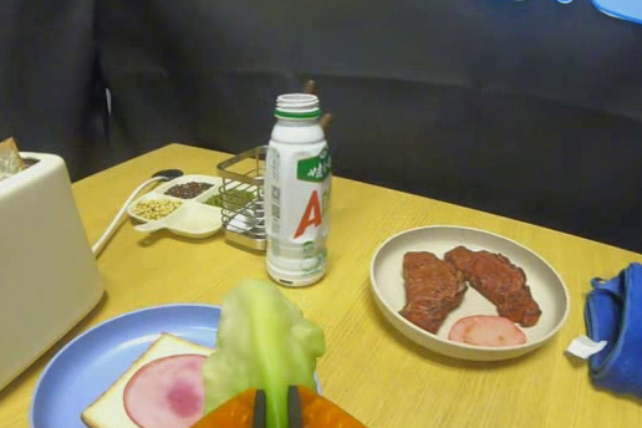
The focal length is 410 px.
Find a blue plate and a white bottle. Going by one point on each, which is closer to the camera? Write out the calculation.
Blue plate: pixel (88, 365), depth ≈ 29.6 cm
White bottle: pixel (297, 151), depth ≈ 34.6 cm
Comparison: 29.6 < 34.6
Answer: blue plate
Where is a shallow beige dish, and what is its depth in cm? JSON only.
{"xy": [442, 238], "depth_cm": 46.0}
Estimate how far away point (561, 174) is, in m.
0.52
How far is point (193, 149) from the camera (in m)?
0.87
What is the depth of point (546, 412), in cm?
24.5
